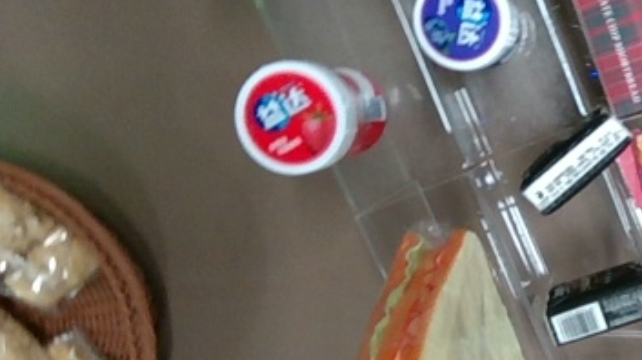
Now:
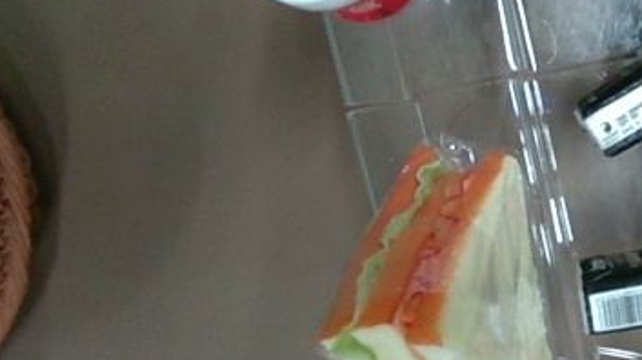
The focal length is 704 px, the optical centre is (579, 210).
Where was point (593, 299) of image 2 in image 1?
[554, 319]
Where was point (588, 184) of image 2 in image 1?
[560, 223]
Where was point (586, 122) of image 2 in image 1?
[525, 193]
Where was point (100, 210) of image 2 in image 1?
[198, 302]
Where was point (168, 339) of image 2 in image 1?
out of view
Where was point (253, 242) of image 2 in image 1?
[313, 308]
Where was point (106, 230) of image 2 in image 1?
[204, 316]
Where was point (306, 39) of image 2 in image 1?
hidden
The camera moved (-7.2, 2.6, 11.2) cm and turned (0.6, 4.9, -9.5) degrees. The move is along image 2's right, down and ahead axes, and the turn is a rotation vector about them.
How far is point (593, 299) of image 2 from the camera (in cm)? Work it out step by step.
In image 1: (554, 319)
Lens distortion: small
Corrected for the turn = (554, 319) rotated by (-0.6, -4.9, 9.5) degrees = (475, 317)
Parallax in x = 475 - 593 = -118 px
Pixels from centre = 475 - 579 = -104 px
Depth = (focal length * move right - pixels from centre * move ahead) / parallax = (704 * (-7.2) - (-104) * 11.2) / (-118) = (-5068.8 - (-1164.8)) / (-118) = -3904 / (-118) = 33.1 cm
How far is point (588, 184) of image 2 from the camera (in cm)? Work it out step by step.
In image 1: (560, 223)
Lens distortion: small
Corrected for the turn = (560, 223) rotated by (-0.6, -4.9, 9.5) degrees = (497, 222)
Parallax in x = 497 - 588 = -91 px
Pixels from centre = 497 - 579 = -82 px
Depth = (focal length * move right - pixels from centre * move ahead) / parallax = (704 * (-7.2) - (-82) * 11.2) / (-91) = (-5068.8 - (-918.4)) / (-91) = -4150.4 / (-91) = 45.6 cm
